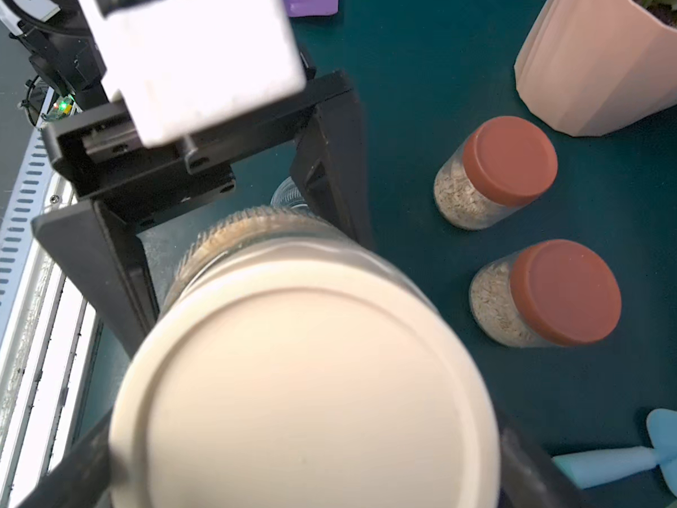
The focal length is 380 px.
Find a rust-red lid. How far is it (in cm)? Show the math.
Pixel: (509, 154)
Edge pixels: (479, 191), (541, 130)
Size in the image = √((541 - 479)² + (191 - 130)²) = 87 px
Physical size ≈ 8.4 cm
Distance = focal length · physical size / size in the image = 380 · 8.4 / 87 = 36.7 cm
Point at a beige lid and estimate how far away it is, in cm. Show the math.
Pixel: (305, 439)
Edge pixels: (117, 400), (489, 400)
Size in the image = 489 - 117 = 372 px
Physical size ≈ 7.4 cm
Distance = focal length · physical size / size in the image = 380 · 7.4 / 372 = 7.6 cm
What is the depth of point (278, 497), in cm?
7.8
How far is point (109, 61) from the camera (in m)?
0.06
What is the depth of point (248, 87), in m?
0.06
